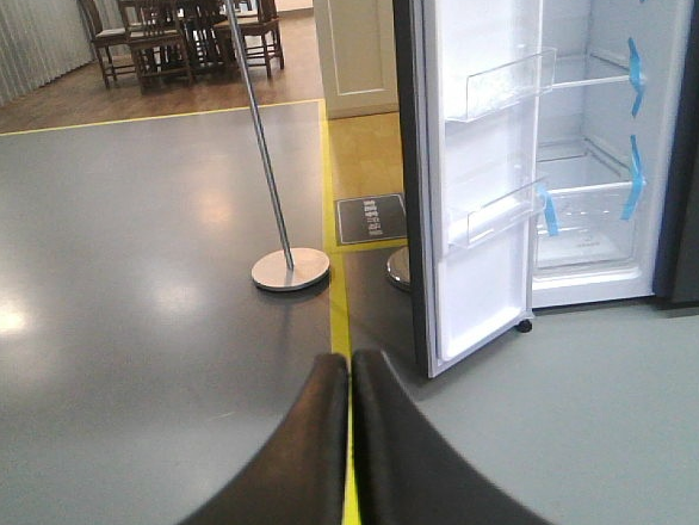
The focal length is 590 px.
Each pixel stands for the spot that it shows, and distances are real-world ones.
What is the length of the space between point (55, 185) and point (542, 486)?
293.8cm

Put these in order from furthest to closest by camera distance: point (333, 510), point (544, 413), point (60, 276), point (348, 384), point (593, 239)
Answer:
point (60, 276) → point (593, 239) → point (544, 413) → point (348, 384) → point (333, 510)

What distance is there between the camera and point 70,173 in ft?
10.993

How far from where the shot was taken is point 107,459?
4.465ft

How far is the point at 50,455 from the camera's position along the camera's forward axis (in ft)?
4.577

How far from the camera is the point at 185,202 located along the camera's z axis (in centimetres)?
274.4

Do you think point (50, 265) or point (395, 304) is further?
point (50, 265)

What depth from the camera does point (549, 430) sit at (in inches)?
50.28

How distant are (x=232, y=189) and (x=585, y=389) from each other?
1.928 metres

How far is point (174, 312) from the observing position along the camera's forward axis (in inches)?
74.21

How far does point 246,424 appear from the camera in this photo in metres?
1.404

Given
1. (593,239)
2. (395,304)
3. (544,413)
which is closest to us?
(544,413)

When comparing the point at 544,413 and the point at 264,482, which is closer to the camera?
the point at 264,482

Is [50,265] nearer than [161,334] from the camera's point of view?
No

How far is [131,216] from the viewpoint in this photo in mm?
2652

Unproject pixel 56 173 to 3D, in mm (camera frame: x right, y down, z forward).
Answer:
(-1680, -511, 3384)

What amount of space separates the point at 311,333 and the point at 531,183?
737 mm

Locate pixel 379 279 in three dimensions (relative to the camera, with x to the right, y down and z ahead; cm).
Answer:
(9.8, 5.7, 190.5)

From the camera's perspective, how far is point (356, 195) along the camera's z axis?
2.567 meters

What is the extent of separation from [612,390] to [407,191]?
665mm

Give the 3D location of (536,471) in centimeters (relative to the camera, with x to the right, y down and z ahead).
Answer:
(36.8, 41.3, 118.7)

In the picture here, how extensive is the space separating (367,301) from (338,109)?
91.91 inches

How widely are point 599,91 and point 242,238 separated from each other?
135.6 centimetres
